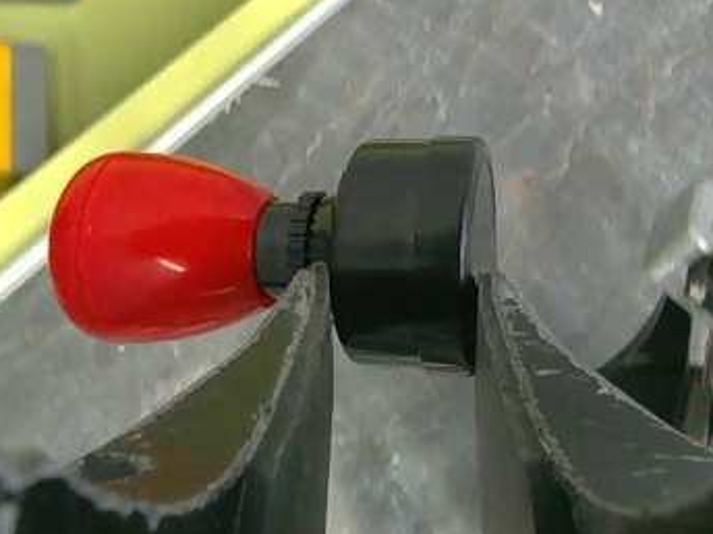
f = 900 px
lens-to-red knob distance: 6 inches
